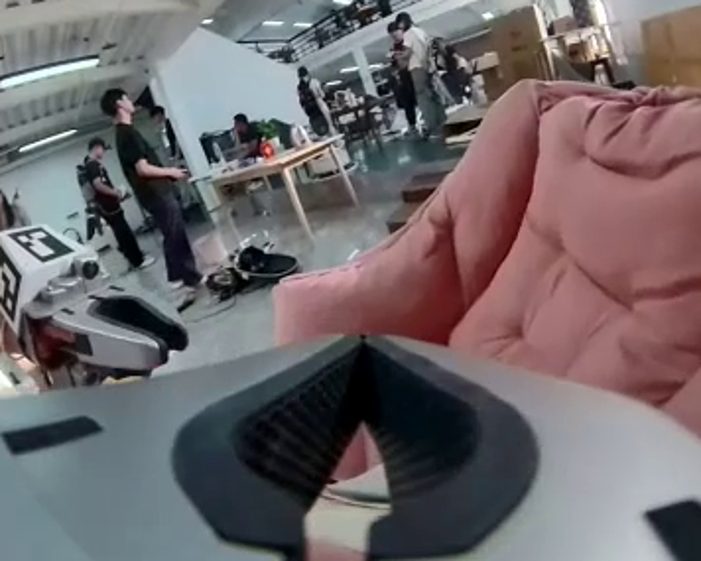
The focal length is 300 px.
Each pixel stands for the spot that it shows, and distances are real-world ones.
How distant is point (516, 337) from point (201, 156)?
166.07 inches

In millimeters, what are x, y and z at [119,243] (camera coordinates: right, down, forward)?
(-2626, -261, 2929)

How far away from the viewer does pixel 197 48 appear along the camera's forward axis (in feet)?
9.86

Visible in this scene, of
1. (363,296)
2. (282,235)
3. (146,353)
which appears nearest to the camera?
(146,353)

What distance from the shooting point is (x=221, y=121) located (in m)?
3.55

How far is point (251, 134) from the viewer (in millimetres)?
3329

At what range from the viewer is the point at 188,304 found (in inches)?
81.04

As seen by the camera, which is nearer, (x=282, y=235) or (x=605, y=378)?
(x=605, y=378)

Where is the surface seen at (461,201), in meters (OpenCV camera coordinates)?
(0.201, -0.134, 0.498)

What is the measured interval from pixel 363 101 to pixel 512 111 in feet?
10.93

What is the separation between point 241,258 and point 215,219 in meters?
2.16

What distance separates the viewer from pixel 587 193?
27.0 cm

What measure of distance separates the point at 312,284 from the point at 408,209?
1.55 meters

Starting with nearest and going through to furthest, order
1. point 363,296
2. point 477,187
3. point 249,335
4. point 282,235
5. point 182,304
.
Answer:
point 477,187 < point 363,296 < point 249,335 < point 182,304 < point 282,235

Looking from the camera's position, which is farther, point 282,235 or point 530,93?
point 282,235

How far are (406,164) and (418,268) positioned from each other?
230.8 cm

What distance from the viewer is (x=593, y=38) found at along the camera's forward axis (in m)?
1.18

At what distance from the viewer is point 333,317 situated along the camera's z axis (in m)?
0.59

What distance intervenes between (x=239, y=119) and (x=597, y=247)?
3.97 meters

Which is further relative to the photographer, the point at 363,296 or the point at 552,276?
the point at 363,296

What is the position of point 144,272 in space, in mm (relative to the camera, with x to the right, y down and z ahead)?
(-2237, 33, 2962)

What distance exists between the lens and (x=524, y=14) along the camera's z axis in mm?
1387

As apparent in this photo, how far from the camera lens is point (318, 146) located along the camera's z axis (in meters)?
2.05
